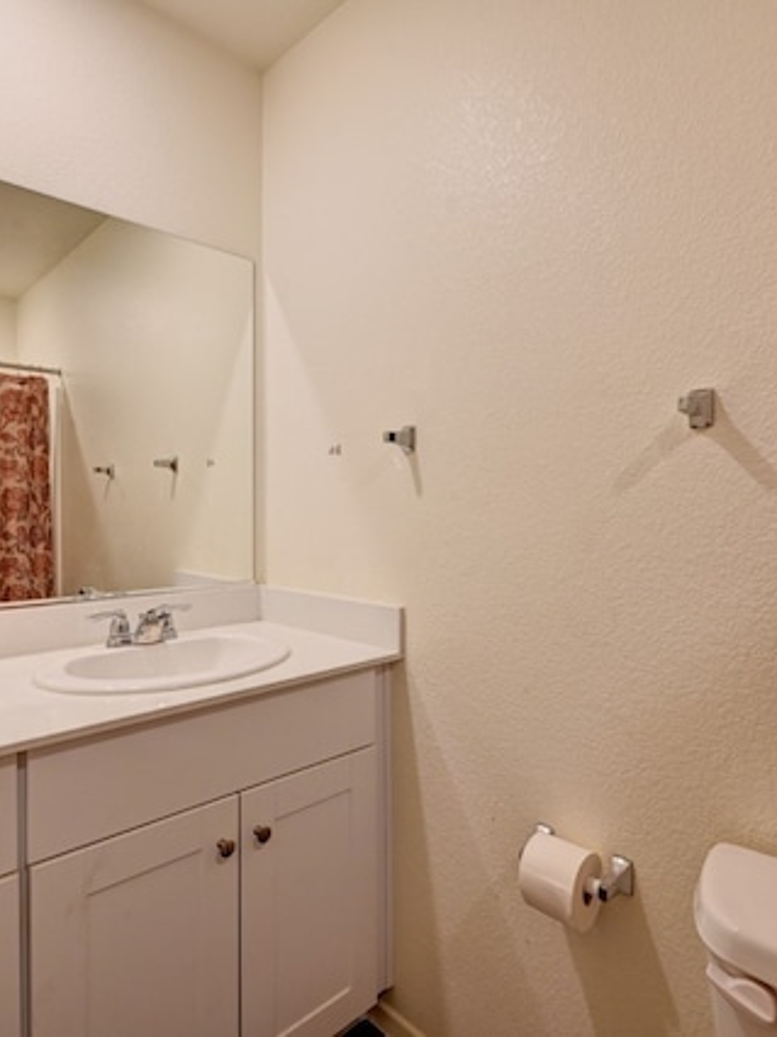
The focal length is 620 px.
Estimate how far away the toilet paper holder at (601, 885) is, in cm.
102.3
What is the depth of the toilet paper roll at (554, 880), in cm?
102.1
